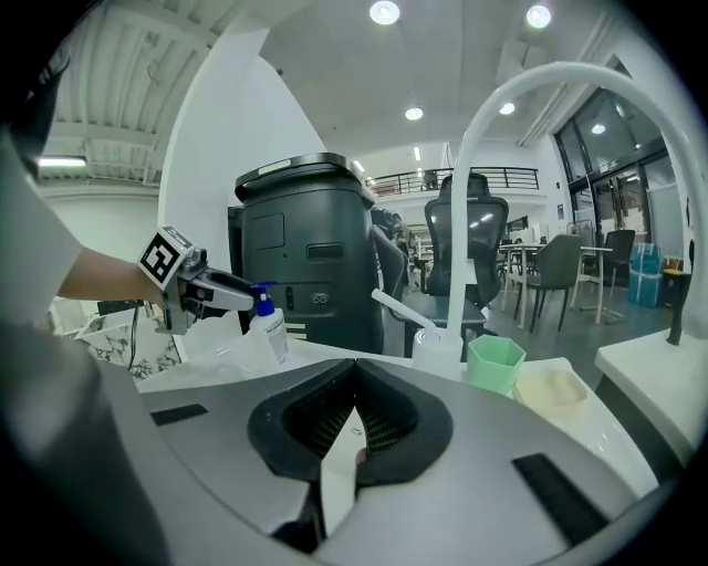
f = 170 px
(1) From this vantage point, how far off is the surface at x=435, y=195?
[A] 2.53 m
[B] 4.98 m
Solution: B
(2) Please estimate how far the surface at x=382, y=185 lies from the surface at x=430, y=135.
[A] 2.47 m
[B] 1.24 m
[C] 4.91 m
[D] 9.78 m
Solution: A
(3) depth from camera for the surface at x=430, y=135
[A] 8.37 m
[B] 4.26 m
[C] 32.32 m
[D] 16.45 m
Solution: B
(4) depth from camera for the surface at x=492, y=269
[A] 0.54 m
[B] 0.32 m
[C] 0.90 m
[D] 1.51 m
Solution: C
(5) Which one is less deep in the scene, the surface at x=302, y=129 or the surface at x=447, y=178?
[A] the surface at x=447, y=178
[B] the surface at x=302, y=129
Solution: A
